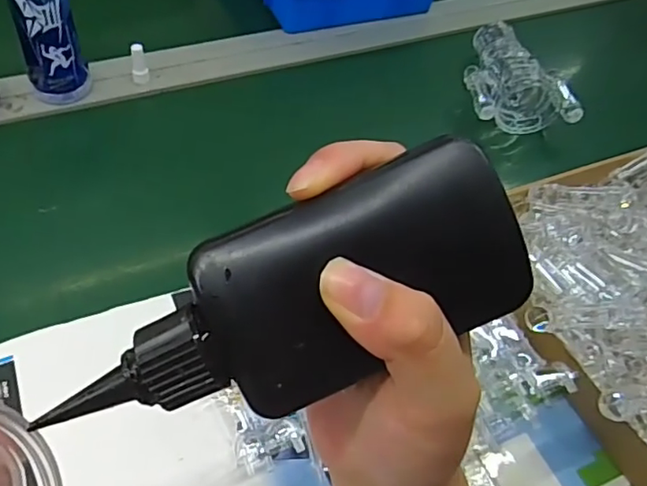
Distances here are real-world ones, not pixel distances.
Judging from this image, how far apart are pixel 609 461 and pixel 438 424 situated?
0.40 m

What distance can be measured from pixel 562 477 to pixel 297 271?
41.0cm

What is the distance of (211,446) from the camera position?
1.438ft

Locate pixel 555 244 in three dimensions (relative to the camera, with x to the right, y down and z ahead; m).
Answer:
(0.211, 0.001, 0.540)

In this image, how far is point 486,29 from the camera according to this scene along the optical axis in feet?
2.72

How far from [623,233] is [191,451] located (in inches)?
17.80

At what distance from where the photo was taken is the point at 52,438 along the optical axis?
41.4cm

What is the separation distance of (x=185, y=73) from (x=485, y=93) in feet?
1.29

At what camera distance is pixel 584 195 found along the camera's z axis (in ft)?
1.99

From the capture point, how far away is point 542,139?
755mm

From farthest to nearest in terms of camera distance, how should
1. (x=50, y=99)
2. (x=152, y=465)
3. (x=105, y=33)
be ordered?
(x=105, y=33) > (x=50, y=99) > (x=152, y=465)

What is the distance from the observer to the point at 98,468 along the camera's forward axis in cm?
41.5

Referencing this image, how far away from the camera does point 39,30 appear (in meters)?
0.60

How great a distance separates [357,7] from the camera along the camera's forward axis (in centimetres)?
84.3

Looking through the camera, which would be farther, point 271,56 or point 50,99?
point 271,56

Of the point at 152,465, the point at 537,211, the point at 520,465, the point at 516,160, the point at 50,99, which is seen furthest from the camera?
the point at 516,160

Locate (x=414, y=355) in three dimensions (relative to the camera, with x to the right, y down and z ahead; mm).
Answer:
(23, 29, 148)

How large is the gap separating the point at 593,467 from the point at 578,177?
30.0 cm

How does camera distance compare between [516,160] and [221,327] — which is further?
[516,160]

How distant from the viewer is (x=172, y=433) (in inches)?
17.31

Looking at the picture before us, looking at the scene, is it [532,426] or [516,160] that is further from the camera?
[516,160]

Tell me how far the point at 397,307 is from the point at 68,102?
660 mm

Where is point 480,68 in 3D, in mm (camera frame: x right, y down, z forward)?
(209, -237, 782)
